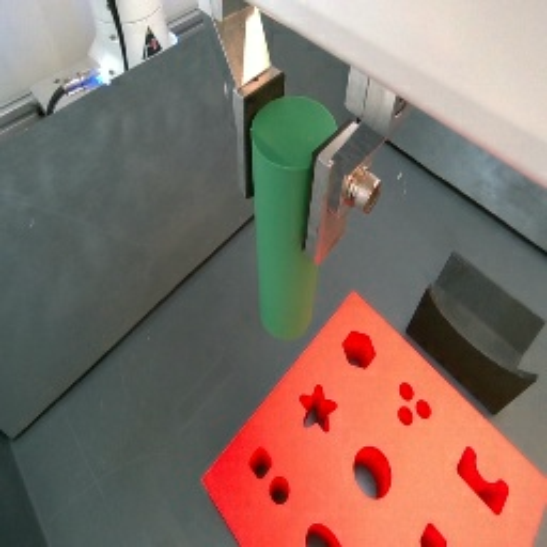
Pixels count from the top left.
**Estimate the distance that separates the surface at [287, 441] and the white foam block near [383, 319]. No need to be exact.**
This photo doesn't show any white foam block.

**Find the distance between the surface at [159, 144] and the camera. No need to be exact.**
The camera is 43 cm from the surface at [159, 144].

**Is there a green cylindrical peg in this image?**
yes

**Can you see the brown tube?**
no

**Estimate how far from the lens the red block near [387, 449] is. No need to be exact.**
Around 32 cm.

